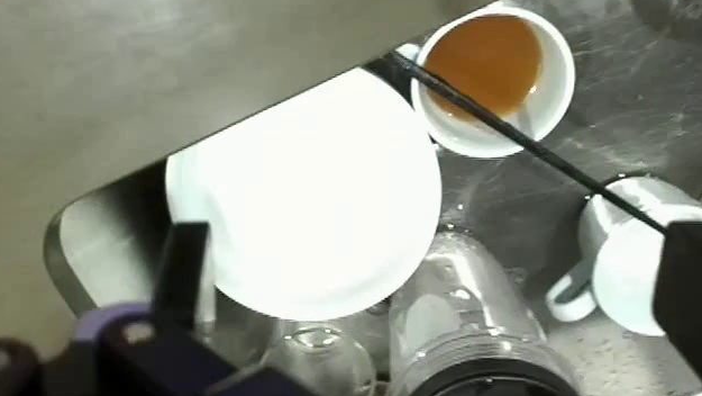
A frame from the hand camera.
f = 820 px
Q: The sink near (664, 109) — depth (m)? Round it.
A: I'd say 0.54 m.
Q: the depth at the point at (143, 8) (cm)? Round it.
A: Its depth is about 33 cm.
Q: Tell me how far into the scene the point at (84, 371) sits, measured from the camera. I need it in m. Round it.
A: 0.11 m, roughly.
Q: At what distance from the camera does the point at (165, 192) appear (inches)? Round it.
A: 20 in or so.
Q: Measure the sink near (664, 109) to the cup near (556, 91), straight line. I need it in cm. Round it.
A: About 11 cm, straight-line.
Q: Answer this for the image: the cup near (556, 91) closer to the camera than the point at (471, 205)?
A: yes
